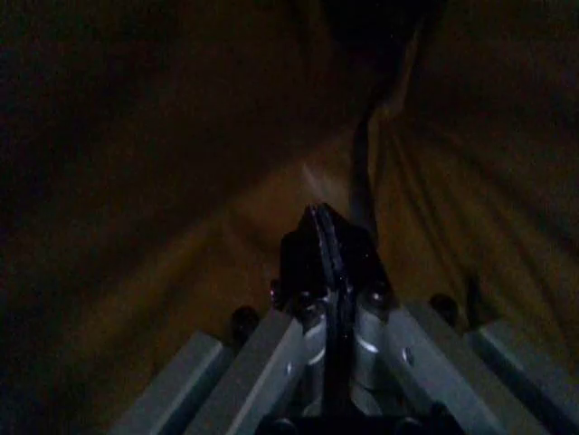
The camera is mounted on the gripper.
distance from camera to point 324,243?
A) 12cm
B) 6cm
C) 23cm
Answer:
A)
Report the depth value at point 342,242.
A) 11cm
B) 7cm
C) 19cm
D) 4cm
Answer:
A)
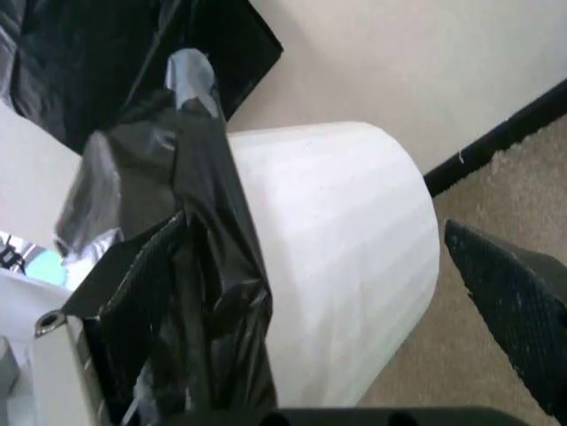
distance from camera to point 554,138?
A) 25cm
B) 46cm
Answer:
B)
Report the depth value at point 554,227.
A) 44cm
B) 363cm
C) 179cm
D) 88cm
Answer:
A)
